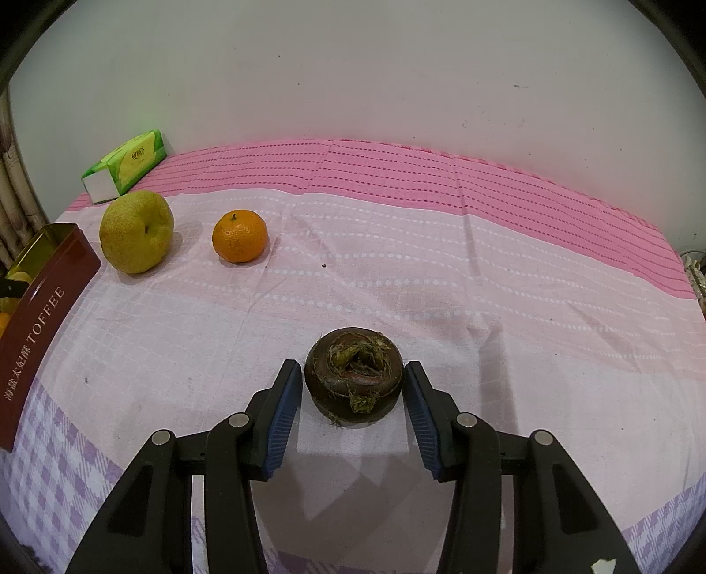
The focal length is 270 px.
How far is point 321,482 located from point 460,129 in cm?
38.4

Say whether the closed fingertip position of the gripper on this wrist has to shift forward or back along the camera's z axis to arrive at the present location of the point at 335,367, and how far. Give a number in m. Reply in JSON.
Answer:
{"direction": "back", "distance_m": 0.023}

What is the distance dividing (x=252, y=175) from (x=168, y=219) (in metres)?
0.13

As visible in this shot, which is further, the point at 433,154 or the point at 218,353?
the point at 433,154

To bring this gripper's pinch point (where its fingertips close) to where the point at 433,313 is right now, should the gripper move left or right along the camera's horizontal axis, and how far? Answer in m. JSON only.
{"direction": "right", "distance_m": 0.045}

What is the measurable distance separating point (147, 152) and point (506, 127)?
1.792 feet

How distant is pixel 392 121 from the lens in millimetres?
296

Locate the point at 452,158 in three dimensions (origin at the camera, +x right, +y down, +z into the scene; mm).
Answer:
(129, -179, 298)

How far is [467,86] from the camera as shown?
9.28 inches

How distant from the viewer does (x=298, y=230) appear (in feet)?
0.65

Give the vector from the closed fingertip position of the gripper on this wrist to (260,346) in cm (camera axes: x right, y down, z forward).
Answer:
(-4.9, -1.1, 0.8)

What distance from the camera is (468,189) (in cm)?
24.9

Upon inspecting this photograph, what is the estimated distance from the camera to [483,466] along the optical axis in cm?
5.5

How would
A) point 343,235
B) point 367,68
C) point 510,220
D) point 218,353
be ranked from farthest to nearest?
1. point 367,68
2. point 510,220
3. point 343,235
4. point 218,353

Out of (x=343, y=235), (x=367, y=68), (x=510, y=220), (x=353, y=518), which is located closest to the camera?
(x=353, y=518)

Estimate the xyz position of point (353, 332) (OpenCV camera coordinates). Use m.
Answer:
(0.000, 0.015, 0.119)

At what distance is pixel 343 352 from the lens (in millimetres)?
110

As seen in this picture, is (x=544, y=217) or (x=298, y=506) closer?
(x=298, y=506)

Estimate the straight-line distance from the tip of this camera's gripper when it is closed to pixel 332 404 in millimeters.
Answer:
28

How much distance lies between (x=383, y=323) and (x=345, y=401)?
0.181ft

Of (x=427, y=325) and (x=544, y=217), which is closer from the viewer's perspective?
(x=427, y=325)

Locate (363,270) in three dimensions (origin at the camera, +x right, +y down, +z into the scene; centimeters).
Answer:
(0.7, -1.7, 17.0)

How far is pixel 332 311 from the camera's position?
0.496 ft

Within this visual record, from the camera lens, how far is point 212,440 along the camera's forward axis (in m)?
0.06

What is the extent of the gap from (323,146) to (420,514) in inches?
14.43

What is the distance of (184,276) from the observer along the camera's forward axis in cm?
16.9
